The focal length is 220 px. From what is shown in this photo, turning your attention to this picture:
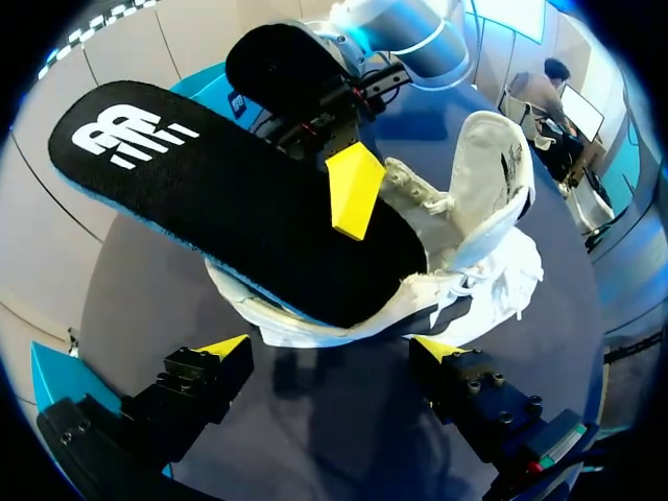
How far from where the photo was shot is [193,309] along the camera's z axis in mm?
209

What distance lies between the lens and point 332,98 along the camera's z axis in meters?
0.11

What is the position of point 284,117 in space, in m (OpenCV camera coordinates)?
(-0.035, -0.101, 0.136)

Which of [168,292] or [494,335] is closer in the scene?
[494,335]

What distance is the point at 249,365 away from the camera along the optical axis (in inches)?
4.08

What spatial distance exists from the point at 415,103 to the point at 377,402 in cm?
54.2

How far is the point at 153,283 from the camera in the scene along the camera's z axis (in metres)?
0.23

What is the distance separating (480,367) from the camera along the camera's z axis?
6.8cm

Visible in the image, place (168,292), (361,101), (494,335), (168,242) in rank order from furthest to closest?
1. (168,242)
2. (168,292)
3. (494,335)
4. (361,101)

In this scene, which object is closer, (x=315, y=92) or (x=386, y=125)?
(x=315, y=92)

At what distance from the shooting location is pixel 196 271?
0.23m

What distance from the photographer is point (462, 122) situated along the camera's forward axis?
0.35 m

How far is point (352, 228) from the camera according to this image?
0.306ft

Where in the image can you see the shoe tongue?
[491, 177]

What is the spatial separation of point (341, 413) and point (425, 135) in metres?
0.41

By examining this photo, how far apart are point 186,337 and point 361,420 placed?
0.652 feet

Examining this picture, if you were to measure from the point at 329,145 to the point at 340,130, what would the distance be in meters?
0.01

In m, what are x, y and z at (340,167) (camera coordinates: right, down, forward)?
(0.004, -0.040, 0.094)
